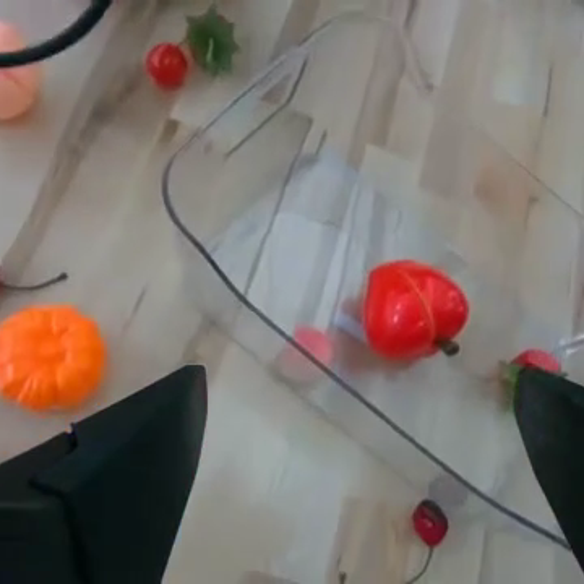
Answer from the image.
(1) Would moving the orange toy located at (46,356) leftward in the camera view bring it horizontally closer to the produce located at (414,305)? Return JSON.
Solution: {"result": "no"}
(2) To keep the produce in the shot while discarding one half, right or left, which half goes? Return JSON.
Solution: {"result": "left"}
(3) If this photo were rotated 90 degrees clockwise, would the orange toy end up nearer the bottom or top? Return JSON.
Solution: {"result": "top"}
